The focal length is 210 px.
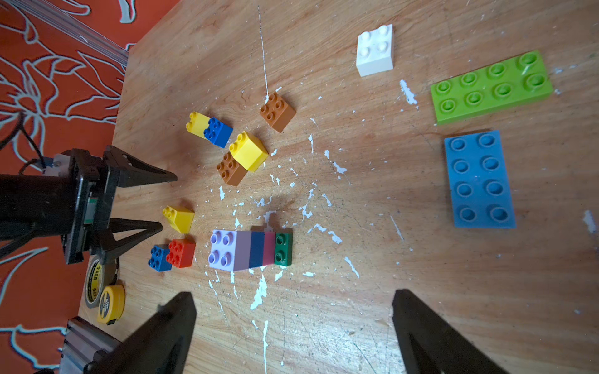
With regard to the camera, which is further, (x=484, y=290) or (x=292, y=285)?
(x=292, y=285)

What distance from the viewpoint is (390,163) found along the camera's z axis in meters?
0.192

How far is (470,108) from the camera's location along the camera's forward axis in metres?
0.161

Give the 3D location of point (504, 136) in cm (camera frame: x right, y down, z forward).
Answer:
(15.6, -3.2, 15.4)

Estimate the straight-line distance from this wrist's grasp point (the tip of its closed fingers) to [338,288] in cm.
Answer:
11.6

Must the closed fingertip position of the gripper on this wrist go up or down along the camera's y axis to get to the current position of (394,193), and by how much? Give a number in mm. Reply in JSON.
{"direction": "up", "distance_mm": 41}

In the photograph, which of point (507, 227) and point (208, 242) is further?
point (208, 242)

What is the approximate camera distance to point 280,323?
0.720ft

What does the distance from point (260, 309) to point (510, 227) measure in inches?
9.07

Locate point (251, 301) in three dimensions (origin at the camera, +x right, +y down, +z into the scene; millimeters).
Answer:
(-48, 130, 244)

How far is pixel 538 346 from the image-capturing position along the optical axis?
0.127 metres

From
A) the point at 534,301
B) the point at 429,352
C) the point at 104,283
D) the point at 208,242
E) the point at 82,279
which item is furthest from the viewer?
the point at 82,279

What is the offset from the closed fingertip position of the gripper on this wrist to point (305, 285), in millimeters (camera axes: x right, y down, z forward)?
(12, 48, 118)

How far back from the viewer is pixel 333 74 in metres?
0.244

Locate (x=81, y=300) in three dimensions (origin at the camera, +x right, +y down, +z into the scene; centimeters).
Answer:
(-50.4, 26.4, 50.1)

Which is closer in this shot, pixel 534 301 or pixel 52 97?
pixel 534 301

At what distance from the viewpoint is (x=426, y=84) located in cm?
18.8

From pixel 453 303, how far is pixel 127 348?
19.1 centimetres

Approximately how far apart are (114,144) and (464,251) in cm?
77.7

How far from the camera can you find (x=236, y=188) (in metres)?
0.293

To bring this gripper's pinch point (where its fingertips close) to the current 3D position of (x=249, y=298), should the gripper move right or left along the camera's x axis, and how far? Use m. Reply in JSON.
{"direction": "left", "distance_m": 0.052}

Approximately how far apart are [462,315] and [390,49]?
0.208m

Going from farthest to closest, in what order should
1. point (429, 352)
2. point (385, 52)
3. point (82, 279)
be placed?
point (82, 279)
point (385, 52)
point (429, 352)

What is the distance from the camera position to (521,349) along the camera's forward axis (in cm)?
13.0

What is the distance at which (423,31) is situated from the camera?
0.652 ft

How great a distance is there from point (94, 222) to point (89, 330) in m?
0.382

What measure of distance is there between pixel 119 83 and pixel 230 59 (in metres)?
0.591
